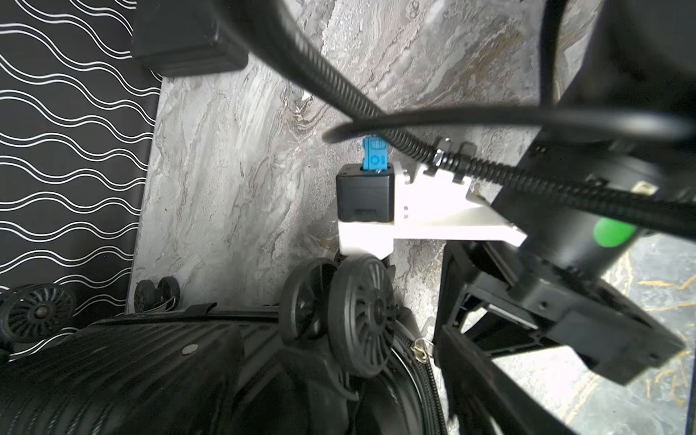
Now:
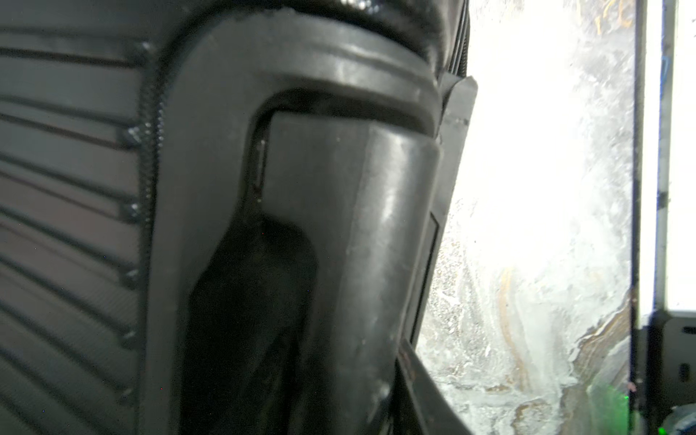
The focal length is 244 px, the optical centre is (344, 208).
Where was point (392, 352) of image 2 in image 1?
moved
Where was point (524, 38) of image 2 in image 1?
[559, 359]
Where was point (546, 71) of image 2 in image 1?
[578, 401]
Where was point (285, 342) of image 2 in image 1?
moved
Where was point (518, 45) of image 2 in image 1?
[552, 362]
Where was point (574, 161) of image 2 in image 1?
out of view
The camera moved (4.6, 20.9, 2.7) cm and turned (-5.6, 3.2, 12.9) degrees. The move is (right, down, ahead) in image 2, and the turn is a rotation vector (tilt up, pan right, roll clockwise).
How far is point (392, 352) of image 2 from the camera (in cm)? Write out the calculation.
In image 1: it moved, so can't triangulate
Estimated depth ~ 7.0 cm
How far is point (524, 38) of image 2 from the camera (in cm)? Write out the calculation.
In image 1: (559, 359)
Lens distortion: small, but non-square pixels can throw off triangulation
Estimated depth ~ 22.3 cm
